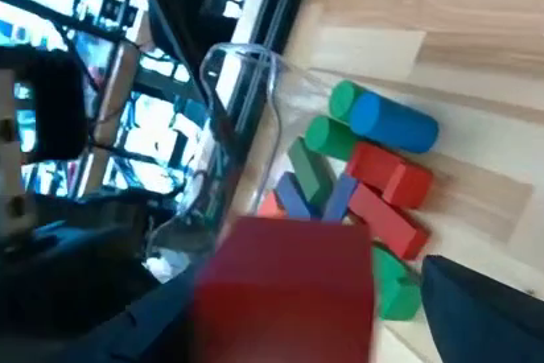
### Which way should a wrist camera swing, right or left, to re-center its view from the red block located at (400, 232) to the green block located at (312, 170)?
left

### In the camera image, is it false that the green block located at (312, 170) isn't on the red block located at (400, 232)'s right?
no

